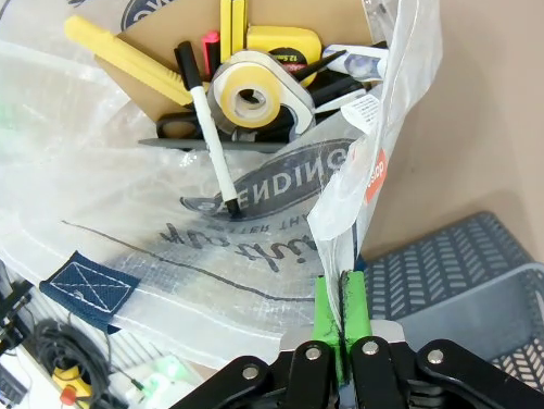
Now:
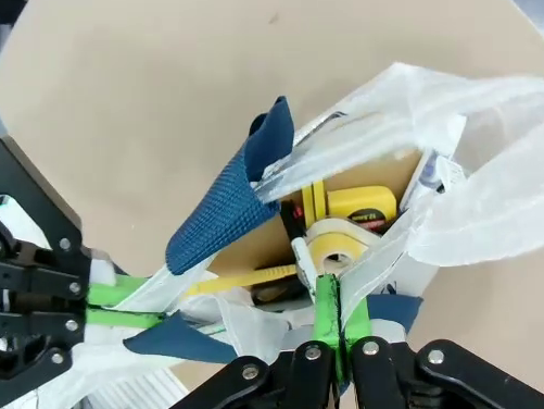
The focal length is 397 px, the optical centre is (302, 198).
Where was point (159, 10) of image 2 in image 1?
out of view
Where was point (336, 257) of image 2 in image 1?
[250, 93]
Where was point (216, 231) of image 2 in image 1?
moved
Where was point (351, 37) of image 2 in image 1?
out of view
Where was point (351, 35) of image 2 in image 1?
out of view
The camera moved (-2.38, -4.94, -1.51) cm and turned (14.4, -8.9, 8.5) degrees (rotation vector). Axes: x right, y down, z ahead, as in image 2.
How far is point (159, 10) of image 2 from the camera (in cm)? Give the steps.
In image 1: out of view, so can't triangulate
Depth by eye ~ 41.8 cm
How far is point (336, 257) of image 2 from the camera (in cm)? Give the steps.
In image 1: (250, 93)
Lens distortion: small
Without the rotation = (250, 93) rotated by (-14.4, 8.9, -8.5) degrees = (306, 199)
Shift in y = 199 - 257 = -58 px
Pixels from centre = 199 - 198 = 1 px
Depth = (focal length * move down - pixels from centre * move ahead) / shift = (397 * (-4.94) - 1 * (-1.51)) / (-58) = (-1961.18 - (-1.51)) / (-58) = -1959.67 / (-58) = 33.8 cm
